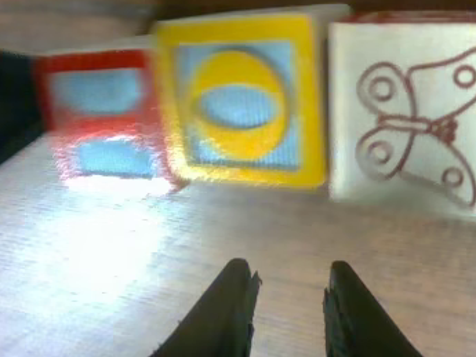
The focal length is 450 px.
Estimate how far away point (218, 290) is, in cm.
7.7
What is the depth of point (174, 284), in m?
0.140
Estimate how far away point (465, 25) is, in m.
0.064
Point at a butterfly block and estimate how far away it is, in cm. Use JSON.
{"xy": [432, 69], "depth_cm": 6.7}
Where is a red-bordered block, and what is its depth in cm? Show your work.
Position in the image: (126, 127)
Endpoints: (90, 52), (117, 179)
Size in the image = √((117 − 90)² + (179 − 52)²) = 130 px
Real size ≈ 2.7 cm
Depth = focal length × real size / size in the image = 450 × 2.7 / 130 = 9.3 cm
